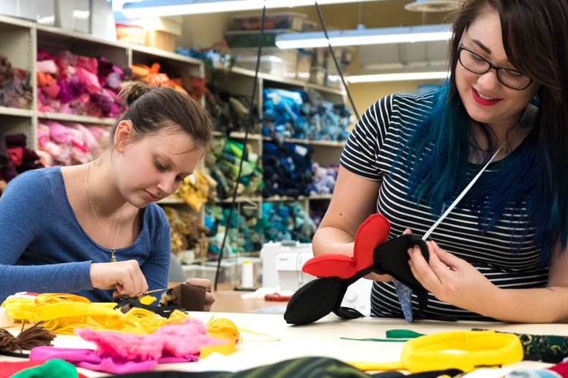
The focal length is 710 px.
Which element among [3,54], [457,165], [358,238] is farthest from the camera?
[3,54]

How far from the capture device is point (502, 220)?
137 cm

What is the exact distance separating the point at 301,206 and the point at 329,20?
370cm

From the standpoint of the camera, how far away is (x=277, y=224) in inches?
273

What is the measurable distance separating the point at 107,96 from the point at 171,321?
4.04m

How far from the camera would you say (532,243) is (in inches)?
53.5

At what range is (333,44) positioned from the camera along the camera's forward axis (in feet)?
21.0

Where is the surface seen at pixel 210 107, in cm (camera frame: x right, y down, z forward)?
(-64, -71, 620)

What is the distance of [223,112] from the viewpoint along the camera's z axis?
6285 millimetres

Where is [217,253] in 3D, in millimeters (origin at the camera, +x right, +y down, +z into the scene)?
(-567, 548, 6059)

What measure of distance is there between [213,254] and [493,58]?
16.1 ft

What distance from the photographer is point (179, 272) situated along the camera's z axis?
11.8 feet

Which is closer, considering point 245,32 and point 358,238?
point 358,238

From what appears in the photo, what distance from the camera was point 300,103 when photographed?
727cm

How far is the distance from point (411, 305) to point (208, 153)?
1.00m

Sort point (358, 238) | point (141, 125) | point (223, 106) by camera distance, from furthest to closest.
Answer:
point (223, 106)
point (141, 125)
point (358, 238)

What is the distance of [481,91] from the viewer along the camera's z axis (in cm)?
131

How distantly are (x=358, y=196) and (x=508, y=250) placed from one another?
319 millimetres

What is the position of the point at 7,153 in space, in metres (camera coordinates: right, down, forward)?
(-1.62, -0.21, 4.14)

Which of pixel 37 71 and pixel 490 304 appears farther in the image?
pixel 37 71

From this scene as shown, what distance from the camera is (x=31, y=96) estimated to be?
438 cm

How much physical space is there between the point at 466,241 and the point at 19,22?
370 cm

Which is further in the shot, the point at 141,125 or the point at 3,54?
the point at 3,54
